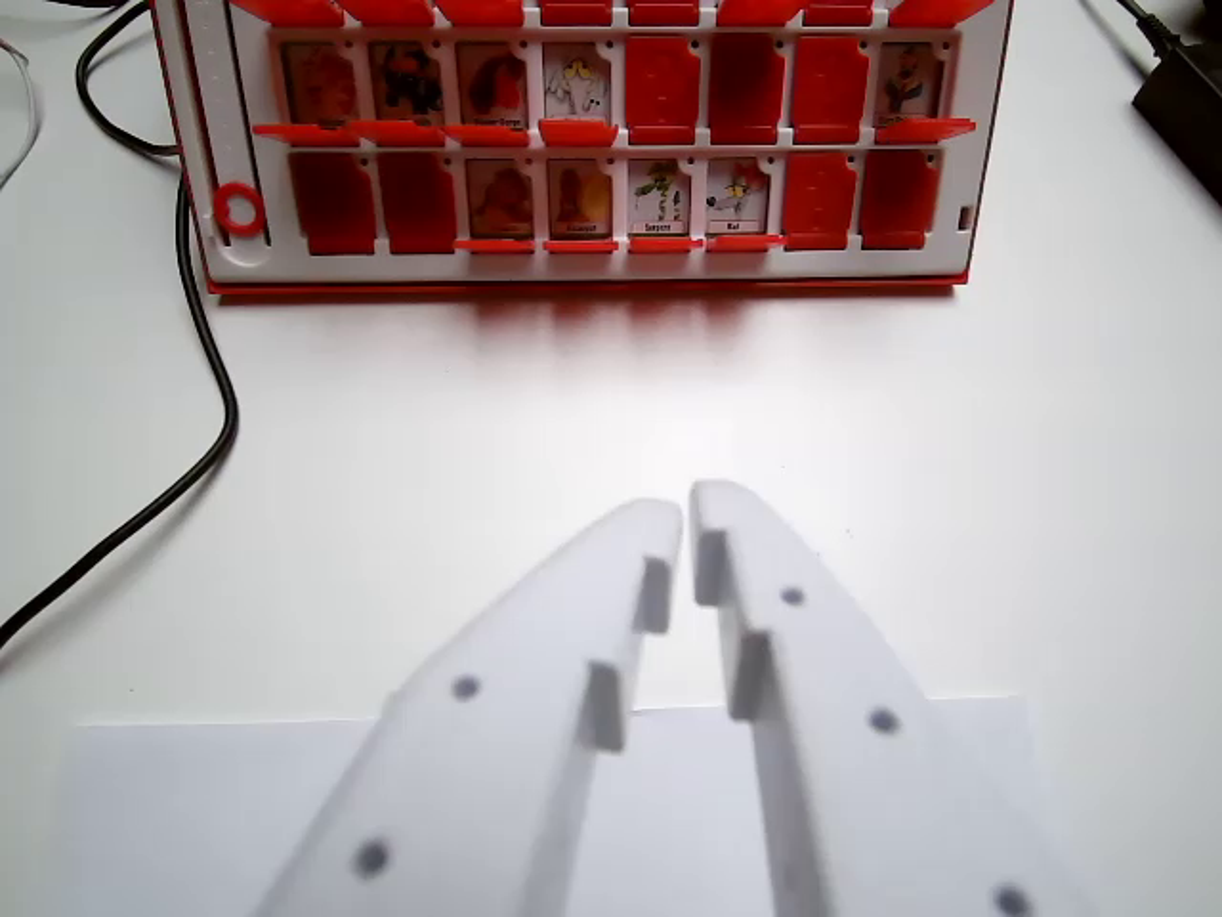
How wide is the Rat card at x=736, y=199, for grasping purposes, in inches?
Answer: 0.9 in
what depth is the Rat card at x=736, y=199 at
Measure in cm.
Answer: 26.7 cm
